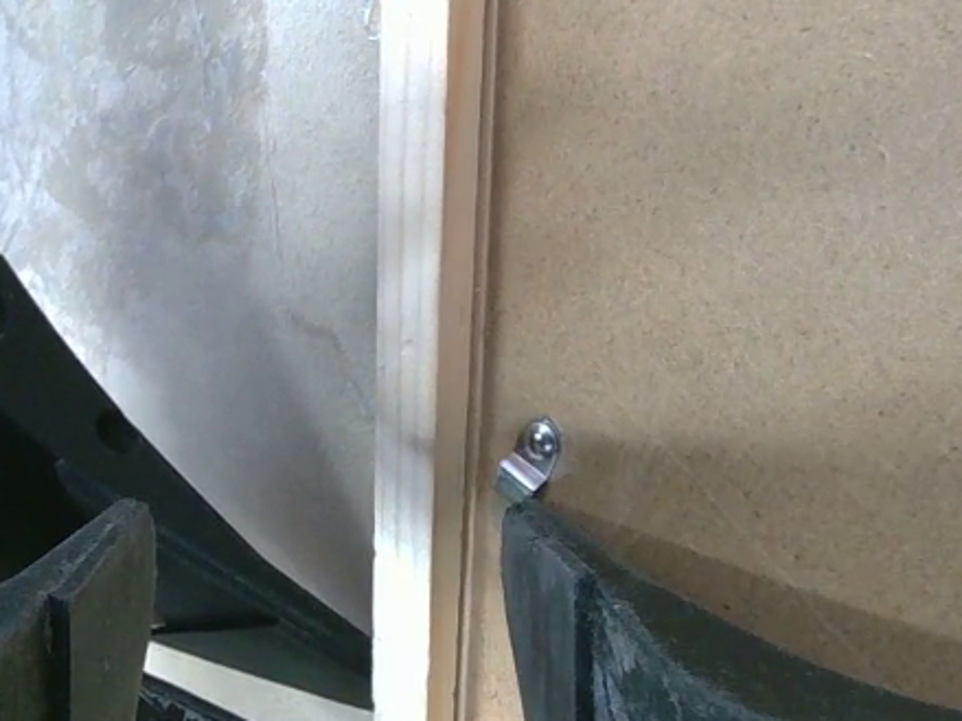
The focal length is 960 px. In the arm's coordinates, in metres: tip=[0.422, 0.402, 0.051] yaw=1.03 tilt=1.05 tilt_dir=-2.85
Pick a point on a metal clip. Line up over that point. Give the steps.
Metal clip: pixel (529, 456)
Spot straight below the gripper: (406, 498)
Gap right in the picture ≈ 0.018 m
Gap up in the picture ≈ 0.009 m
Picture right, in the arm's axes = (cos(yaw), sin(yaw)) = (cos(1.03), sin(1.03)) = (0.515, 0.857)
Picture up, in the arm's axes = (-sin(yaw), cos(yaw)) = (-0.857, 0.515)
Move = gap right × picture right + gap up × picture up = 0.018 × (0.515, 0.857) + 0.009 × (-0.857, 0.515) = (0.002, 0.020) m
New position = tip + move = (0.422, 0.402) + (0.002, 0.020) = (0.424, 0.422) m
Distance to move = √(0.002² + 0.020²) = 0.02010 m
Lined up before the move (within 0.02 m)? 0.02010 ≥ 0.02, so no
